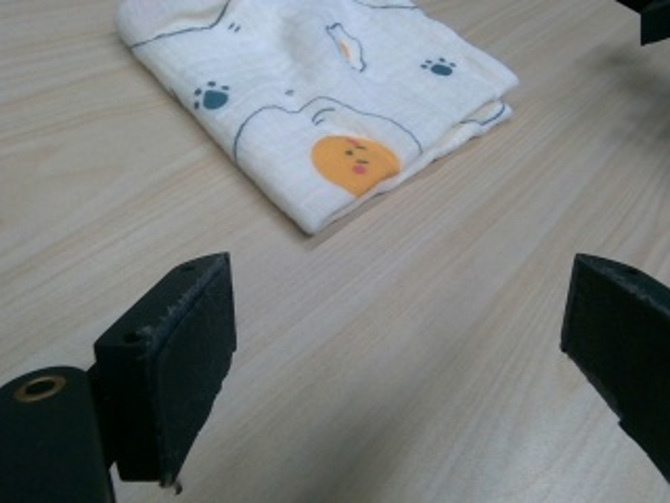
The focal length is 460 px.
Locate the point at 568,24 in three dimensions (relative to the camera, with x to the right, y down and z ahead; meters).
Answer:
(0.170, -0.165, 0.319)

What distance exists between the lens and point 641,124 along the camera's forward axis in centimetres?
25.7

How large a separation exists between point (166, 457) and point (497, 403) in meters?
0.108

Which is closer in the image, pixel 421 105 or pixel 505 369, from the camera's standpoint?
pixel 505 369

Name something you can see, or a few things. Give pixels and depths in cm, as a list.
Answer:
- cloth (321,99): 19.6 cm

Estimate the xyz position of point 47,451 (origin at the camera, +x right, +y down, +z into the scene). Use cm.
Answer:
(-3.3, 2.3, 5.3)

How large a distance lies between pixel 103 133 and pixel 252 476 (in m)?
0.137

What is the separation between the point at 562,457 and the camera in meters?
0.135

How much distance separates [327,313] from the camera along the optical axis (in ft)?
0.499

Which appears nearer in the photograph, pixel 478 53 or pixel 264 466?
pixel 264 466

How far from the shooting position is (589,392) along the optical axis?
0.491 ft

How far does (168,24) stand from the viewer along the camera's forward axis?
0.661ft

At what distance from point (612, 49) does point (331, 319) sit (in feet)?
0.992

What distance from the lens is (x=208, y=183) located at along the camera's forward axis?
0.176m

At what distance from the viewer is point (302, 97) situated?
0.196 metres

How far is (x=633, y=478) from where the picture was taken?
135mm

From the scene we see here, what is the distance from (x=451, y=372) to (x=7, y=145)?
17.4 centimetres

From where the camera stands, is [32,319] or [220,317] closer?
[220,317]
